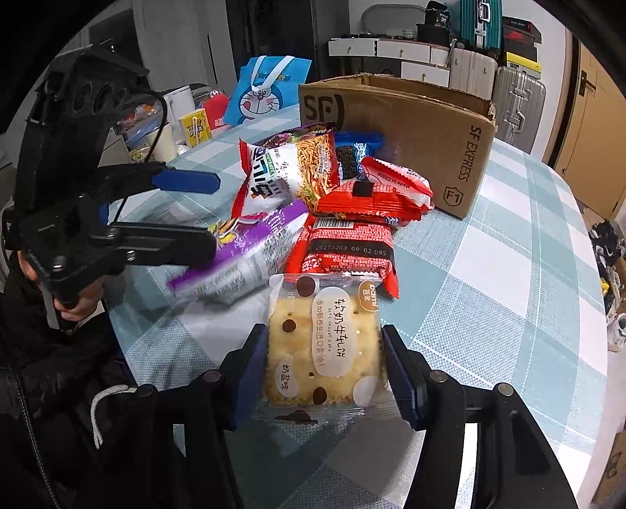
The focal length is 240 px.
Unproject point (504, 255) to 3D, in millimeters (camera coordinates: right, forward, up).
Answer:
(186, 198, 15)

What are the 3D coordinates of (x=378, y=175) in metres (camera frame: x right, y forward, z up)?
(0.048, 0.201, 0.086)

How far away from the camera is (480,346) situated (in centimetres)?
14.5

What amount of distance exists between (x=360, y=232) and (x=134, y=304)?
0.738ft

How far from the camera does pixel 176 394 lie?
0.215 feet

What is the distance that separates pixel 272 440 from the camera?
117 mm

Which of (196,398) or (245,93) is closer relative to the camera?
(196,398)

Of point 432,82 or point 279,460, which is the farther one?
point 432,82

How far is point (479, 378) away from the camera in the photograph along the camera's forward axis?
0.130 metres

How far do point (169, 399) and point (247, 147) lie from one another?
213 millimetres

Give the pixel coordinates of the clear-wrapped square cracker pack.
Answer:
(323, 344)

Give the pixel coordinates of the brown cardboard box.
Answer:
(411, 132)

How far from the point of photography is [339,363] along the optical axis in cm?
10.7

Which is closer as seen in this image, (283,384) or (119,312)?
(283,384)

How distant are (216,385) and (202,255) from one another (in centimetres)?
9.2

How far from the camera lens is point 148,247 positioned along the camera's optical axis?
11.2cm

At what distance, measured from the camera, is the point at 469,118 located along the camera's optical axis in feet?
0.488

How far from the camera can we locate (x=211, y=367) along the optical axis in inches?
5.83

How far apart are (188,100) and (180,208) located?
1029mm
